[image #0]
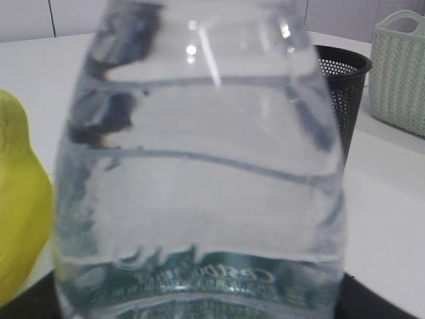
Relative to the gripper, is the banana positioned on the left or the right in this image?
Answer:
left
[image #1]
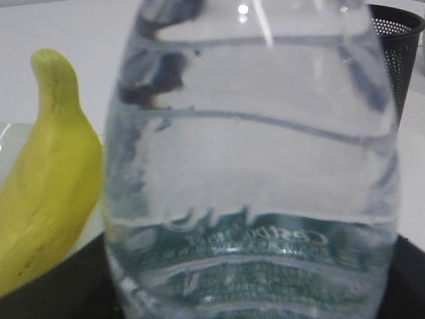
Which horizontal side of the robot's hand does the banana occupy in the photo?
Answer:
left
